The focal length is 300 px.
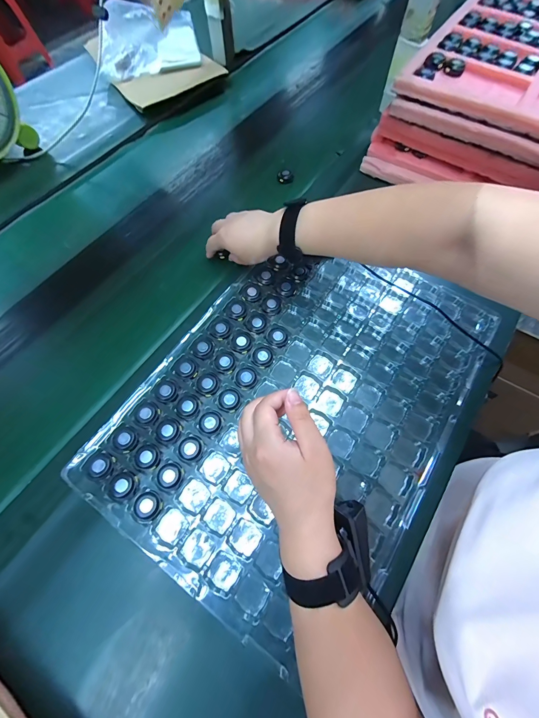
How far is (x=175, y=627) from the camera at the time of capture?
312mm

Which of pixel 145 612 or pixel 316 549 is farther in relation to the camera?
pixel 145 612

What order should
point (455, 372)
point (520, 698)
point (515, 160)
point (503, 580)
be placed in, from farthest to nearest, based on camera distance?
point (515, 160), point (455, 372), point (503, 580), point (520, 698)

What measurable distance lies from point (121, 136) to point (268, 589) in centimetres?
88.2

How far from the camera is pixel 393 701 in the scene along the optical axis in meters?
0.237

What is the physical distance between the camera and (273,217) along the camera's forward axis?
382 mm

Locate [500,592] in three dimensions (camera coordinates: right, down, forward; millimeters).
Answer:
(169, 172, 217)

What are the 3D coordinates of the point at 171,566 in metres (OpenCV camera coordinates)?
(-0.103, 0.219, 0.312)

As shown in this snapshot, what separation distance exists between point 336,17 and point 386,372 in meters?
1.252

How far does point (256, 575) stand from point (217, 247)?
0.428m

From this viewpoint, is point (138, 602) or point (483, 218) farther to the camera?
point (138, 602)

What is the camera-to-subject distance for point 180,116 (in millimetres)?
703

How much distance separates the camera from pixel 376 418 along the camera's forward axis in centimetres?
38.2

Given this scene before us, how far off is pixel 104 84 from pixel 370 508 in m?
1.097

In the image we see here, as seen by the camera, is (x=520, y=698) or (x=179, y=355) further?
(x=179, y=355)

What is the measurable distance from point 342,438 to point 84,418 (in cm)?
34.1

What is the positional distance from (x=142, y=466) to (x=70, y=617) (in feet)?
0.507

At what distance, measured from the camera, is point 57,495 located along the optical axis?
1.131 feet

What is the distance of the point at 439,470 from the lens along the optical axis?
0.388 metres

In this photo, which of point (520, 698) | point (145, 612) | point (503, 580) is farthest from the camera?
point (145, 612)

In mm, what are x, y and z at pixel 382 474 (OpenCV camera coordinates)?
(136, 138, 355)

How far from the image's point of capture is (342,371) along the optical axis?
411mm

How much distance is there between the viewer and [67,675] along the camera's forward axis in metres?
0.289
